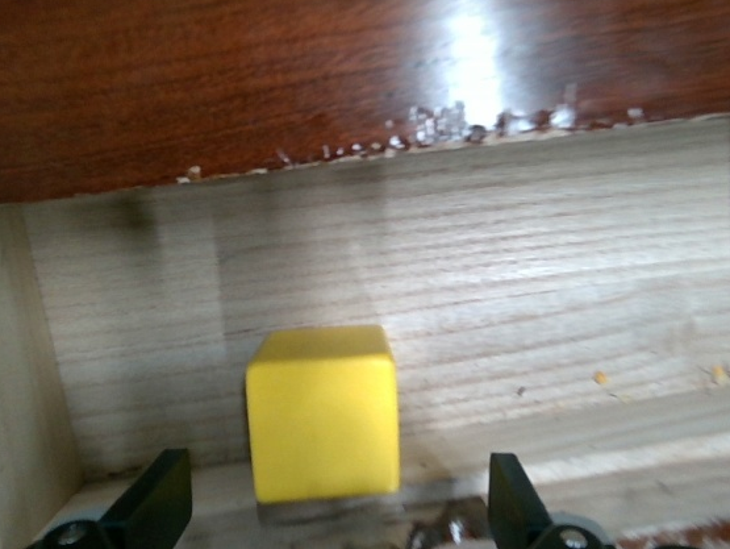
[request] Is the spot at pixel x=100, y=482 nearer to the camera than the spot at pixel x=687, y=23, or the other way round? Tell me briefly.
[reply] The spot at pixel x=687, y=23 is closer.
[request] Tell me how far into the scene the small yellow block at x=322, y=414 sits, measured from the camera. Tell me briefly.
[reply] 16.9 cm or so.
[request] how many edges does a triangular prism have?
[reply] 9 edges
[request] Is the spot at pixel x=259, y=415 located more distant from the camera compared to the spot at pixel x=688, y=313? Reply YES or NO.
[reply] NO
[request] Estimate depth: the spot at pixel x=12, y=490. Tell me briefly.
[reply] I'd say 16.8 cm.
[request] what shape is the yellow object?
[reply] It's a cube with slightly rounded edges.
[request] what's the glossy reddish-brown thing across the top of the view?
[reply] It's a varnished wooden panel or board with a chipped edge.
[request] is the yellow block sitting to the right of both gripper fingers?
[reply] No, the yellow block is between the two gripper fingers.
